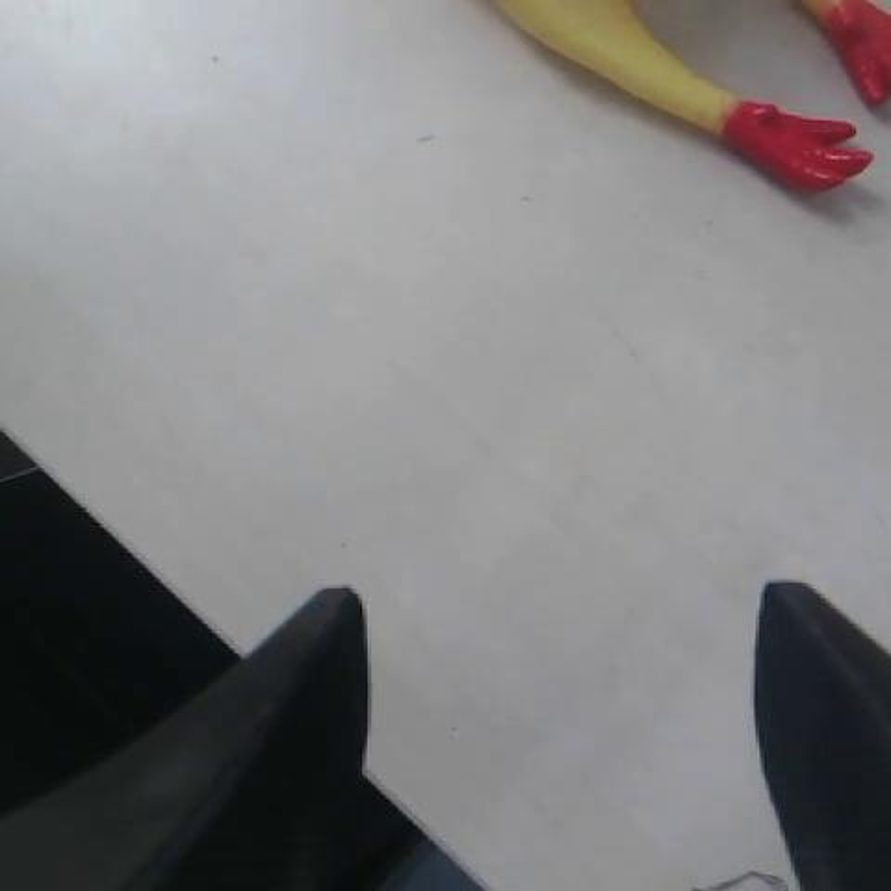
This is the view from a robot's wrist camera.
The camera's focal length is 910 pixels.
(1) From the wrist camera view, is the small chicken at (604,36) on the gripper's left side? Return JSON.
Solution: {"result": false}
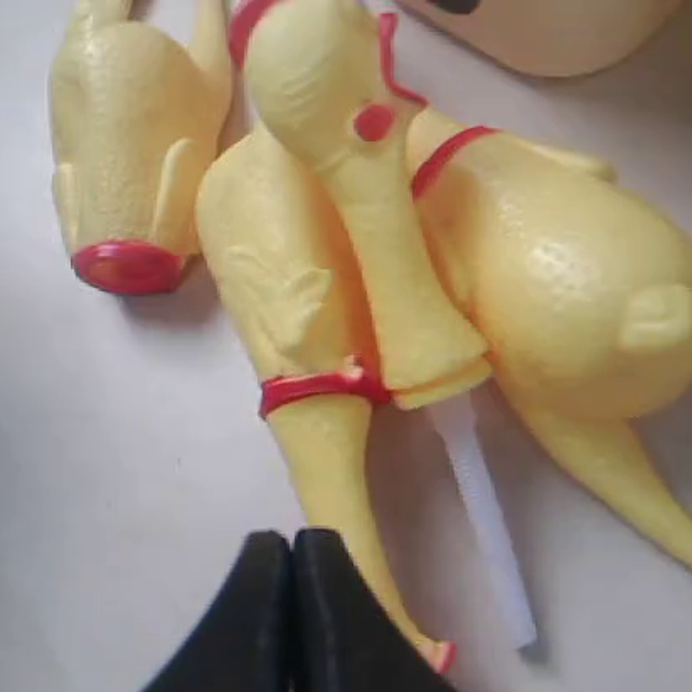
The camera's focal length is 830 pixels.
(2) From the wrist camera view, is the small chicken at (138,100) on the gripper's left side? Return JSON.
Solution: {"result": true}
